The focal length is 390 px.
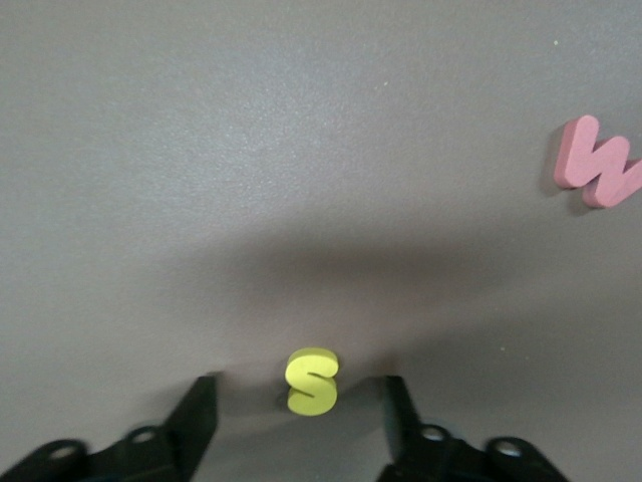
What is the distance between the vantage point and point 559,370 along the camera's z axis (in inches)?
5.98

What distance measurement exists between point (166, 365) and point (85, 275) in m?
0.046

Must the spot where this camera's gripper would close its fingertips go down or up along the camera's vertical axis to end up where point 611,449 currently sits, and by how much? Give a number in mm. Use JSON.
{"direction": "down", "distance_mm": 20}

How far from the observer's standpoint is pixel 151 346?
0.150 metres

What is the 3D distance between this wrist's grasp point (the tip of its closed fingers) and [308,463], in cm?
2.7

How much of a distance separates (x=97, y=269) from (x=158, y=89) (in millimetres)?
71

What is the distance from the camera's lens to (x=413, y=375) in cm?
15.2

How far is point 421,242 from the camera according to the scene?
0.146 meters

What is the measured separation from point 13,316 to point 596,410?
231 millimetres

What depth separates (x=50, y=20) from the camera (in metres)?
0.136

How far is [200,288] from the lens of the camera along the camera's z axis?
14.7cm

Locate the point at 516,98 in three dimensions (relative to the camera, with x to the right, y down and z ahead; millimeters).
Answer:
(70, -53, 140)

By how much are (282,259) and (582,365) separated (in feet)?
0.409

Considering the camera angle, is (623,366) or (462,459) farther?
(623,366)

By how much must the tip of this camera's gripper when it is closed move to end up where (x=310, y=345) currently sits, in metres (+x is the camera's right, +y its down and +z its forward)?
(0.005, -0.023, -0.014)

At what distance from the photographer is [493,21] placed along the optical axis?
137 mm

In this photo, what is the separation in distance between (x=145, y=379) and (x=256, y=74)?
4.84 inches

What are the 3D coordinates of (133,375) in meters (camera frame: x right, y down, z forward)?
(-0.074, 0.051, 0.151)

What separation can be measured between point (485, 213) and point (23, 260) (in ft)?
0.574

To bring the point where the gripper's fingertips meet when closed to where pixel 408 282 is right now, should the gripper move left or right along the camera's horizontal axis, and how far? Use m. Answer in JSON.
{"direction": "right", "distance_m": 0.042}

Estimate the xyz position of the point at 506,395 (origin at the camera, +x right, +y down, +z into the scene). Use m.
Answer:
(0.072, 0.059, 0.153)

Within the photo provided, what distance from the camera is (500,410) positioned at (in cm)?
15.4

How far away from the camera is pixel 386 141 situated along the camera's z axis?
14.2 cm

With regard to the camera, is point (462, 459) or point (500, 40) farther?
point (500, 40)
